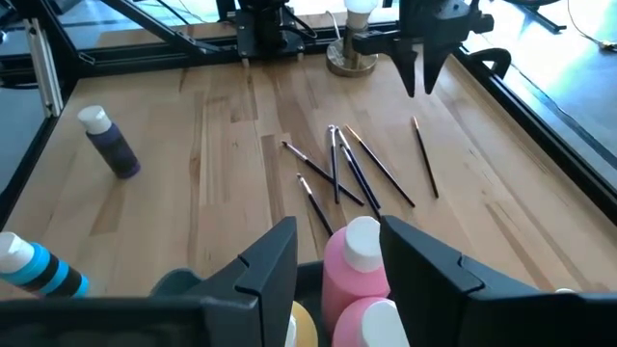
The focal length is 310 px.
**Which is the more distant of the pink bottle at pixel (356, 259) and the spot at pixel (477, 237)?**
the spot at pixel (477, 237)

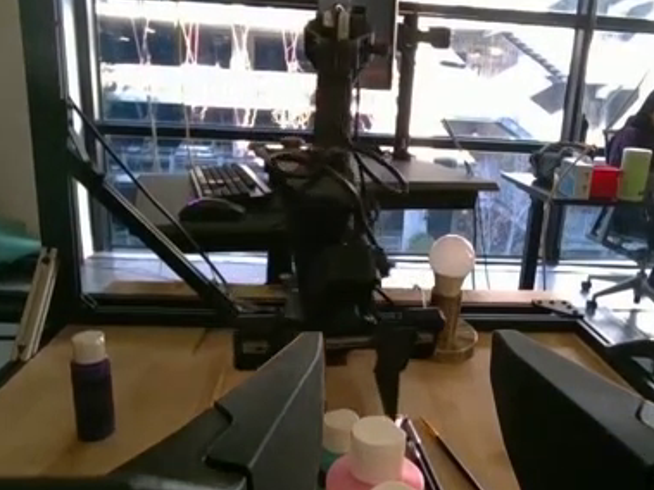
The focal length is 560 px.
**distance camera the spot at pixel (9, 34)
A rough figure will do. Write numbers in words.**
three hundred thirty-six centimetres

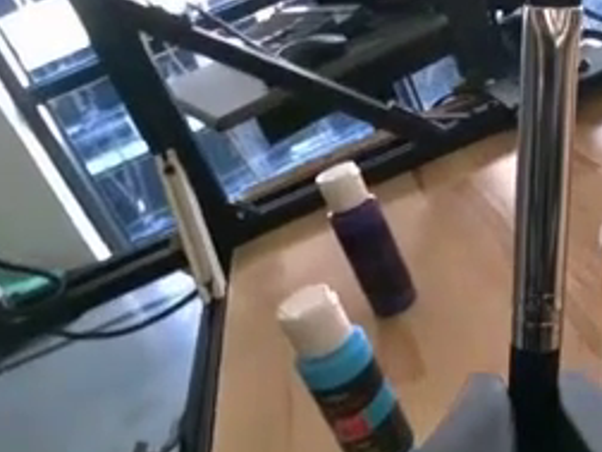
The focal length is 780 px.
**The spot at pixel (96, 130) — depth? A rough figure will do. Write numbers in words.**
three hundred eighty-seven centimetres

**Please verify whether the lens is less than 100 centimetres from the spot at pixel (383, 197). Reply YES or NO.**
YES

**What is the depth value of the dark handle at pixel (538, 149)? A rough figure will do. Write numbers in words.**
nine centimetres

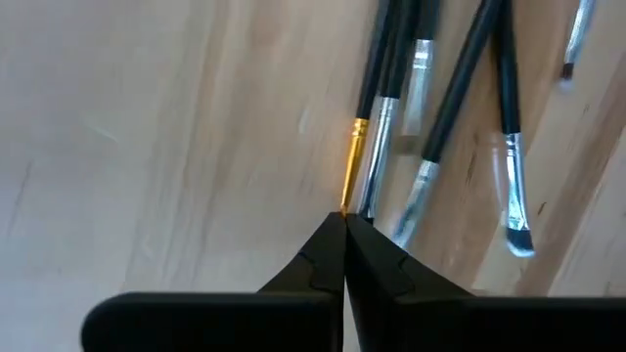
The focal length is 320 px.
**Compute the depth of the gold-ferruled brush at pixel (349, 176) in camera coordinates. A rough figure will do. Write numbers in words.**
eleven centimetres

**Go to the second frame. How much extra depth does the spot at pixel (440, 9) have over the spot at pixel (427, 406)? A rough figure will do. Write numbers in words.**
two hundred eighty-seven centimetres

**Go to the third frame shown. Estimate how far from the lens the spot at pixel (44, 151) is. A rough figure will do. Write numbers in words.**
three hundred eighty-two centimetres

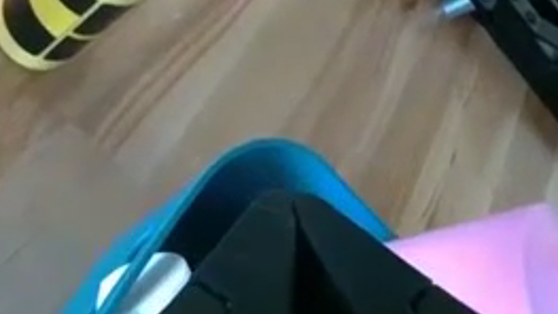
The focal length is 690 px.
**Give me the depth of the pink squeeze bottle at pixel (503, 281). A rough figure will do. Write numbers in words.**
seventeen centimetres

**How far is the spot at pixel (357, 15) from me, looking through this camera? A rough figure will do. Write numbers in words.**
thirty-eight centimetres

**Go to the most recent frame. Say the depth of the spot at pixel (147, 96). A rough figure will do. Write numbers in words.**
twenty-eight centimetres

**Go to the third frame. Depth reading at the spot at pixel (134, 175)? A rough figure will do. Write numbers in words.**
three hundred ninety-four centimetres

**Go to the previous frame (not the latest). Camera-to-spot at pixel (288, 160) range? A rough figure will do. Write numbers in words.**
ten centimetres

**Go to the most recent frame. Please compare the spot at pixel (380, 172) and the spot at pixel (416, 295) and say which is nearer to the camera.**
the spot at pixel (416, 295)

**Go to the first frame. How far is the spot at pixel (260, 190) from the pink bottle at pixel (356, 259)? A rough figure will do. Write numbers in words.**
twenty-five centimetres

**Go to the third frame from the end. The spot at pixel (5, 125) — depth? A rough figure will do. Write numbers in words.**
three hundred sixty-five centimetres

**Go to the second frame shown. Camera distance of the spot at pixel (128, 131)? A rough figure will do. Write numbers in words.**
three hundred seventy-six centimetres

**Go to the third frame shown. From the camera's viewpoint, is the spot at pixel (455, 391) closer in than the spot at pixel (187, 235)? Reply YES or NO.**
YES

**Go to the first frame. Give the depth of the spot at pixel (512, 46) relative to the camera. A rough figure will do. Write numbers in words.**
two hundred thirty-four centimetres

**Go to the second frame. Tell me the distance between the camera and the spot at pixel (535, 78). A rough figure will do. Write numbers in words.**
three hundred fifty-three centimetres

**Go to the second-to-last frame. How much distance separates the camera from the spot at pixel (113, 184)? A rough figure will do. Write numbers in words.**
nine centimetres

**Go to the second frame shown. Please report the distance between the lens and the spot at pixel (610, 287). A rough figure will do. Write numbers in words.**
three hundred twenty-six centimetres

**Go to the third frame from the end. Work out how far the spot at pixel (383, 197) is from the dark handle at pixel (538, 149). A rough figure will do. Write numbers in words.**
sixty-three centimetres

